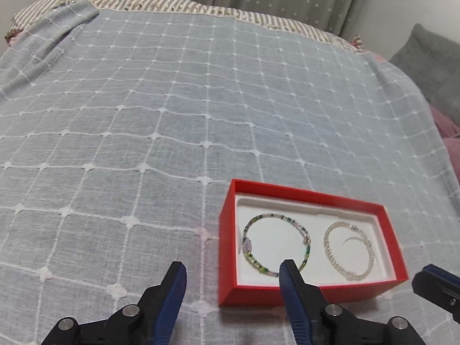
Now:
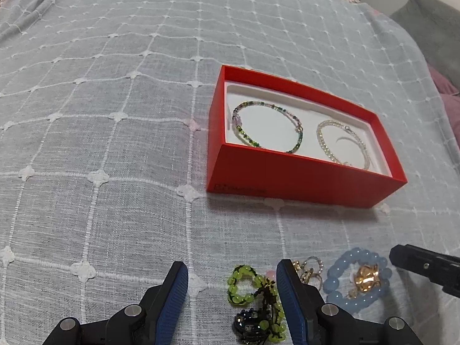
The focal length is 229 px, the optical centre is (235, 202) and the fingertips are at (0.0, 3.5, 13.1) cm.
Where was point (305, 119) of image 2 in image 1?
[313, 227]
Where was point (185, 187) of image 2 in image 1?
[199, 302]
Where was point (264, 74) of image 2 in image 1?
[273, 185]
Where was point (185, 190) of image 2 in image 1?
[198, 305]
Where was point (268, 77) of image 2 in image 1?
[278, 187]
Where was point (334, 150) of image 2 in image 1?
[340, 257]
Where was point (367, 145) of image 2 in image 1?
[373, 240]
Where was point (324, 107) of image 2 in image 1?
[332, 208]
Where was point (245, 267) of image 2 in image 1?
out of view
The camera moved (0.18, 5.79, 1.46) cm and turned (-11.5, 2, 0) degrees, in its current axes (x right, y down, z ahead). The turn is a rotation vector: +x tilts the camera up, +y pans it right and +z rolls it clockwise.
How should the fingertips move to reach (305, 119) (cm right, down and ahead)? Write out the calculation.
Match in image 1: (313, 227)
Lens distortion: too large to triangulate
Estimated depth ≈ 19.2 cm
Right of the camera ≈ 6.4 cm
Down from the camera ≈ -7.6 cm
From the fingertips = (right, down, depth) - fingertips = (6.4, -7.6, 19.2) - (0.0, 3.5, 13.1) = (6.4, -11.1, 6.1) cm
Would the fingertips close on that exact spot? no
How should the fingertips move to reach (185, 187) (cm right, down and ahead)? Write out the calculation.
Match in image 1: (199, 302)
Lens distortion: too large to triangulate
Estimated depth ≈ 16.9 cm
Right of the camera = (x - centre x) * depth / focal length = (185 - 235) * 16.9 / 229 = -3.7 cm
Down from the camera = (y - centre y) * depth / focal length = (187 - 202) * 16.9 / 229 = -1.1 cm
From the fingertips = (right, down, depth) - fingertips = (-3.7, -1.1, 16.9) - (0.0, 3.5, 13.1) = (-3.7, -4.6, 3.8) cm
Would the fingertips close on that exact spot? no
